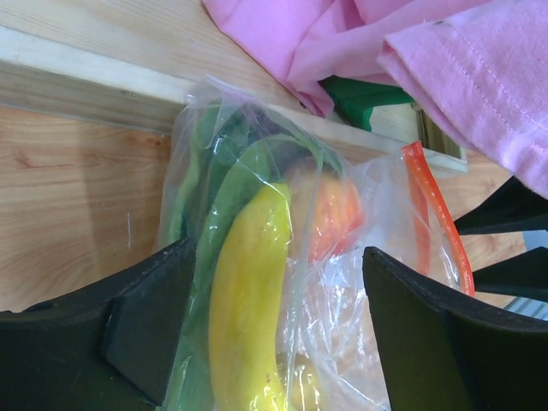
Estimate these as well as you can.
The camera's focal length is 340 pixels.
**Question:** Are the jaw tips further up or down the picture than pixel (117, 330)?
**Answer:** Up.

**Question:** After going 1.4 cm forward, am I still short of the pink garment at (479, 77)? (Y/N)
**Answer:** Y.

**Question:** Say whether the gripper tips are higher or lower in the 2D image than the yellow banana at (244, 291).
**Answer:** Higher.

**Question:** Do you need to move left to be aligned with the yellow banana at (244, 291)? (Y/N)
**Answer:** Y.

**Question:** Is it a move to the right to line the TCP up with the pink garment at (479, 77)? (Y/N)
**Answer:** Y.

